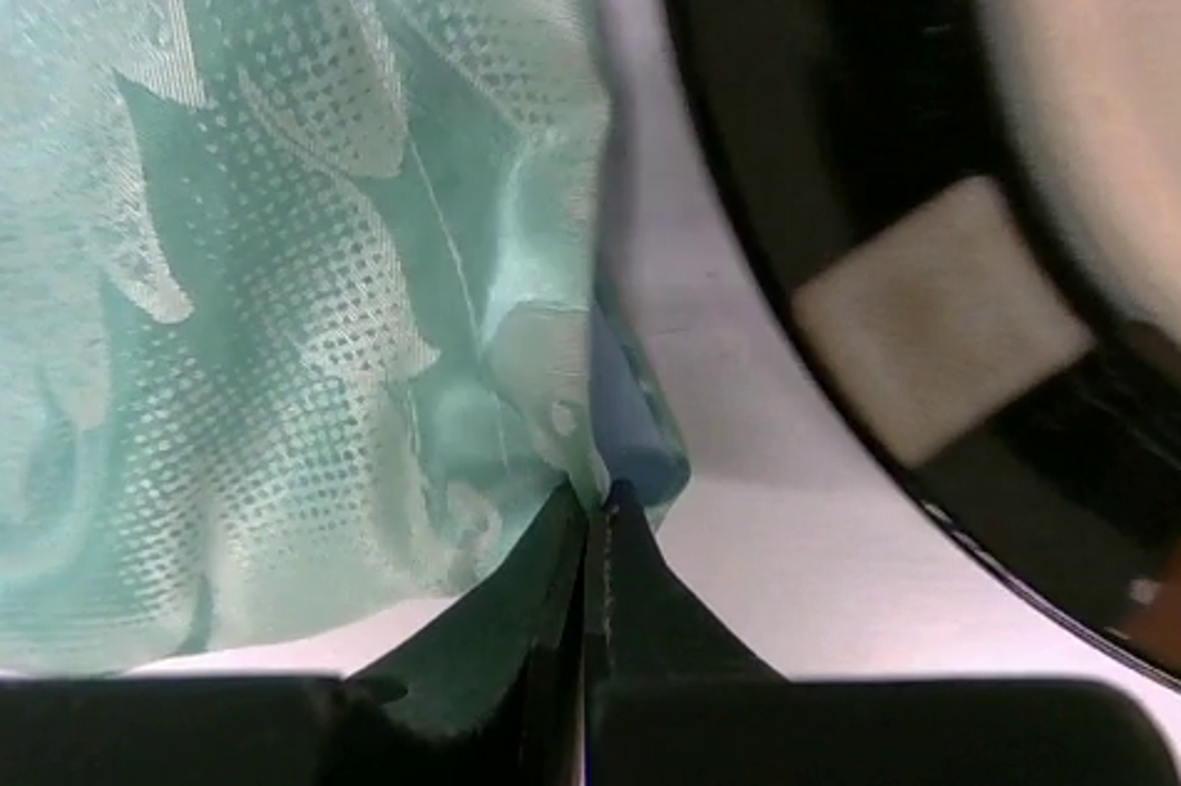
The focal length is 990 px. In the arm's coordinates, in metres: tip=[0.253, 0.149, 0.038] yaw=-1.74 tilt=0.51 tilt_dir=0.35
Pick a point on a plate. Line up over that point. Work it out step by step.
Plate: at (1043, 65)
Where the gripper would land: (599, 500)
Error right in the image ≈ 0.055 m
Error up in the image ≈ 0.065 m
Image right, in the arm's axes = (cos(yaw), sin(yaw)) = (cos(-1.74), sin(-1.74)) = (-0.168, -0.986)
Image up, in the arm's axes = (-sin(yaw), cos(yaw)) = (0.986, -0.168)
Move = error right × image right + error up × image up = 0.055 × (-0.168, -0.986) + 0.065 × (0.986, -0.168) = (0.055, -0.065) m
Goal = tip + move = (0.253, 0.149) + (0.055, -0.065) = (0.308, 0.084) m
Length of the move = √(0.055² + (-0.065)²) = 0.085 m
Lined up before moving (within 0.02 m)? 0.085 ≥ 0.02, so no
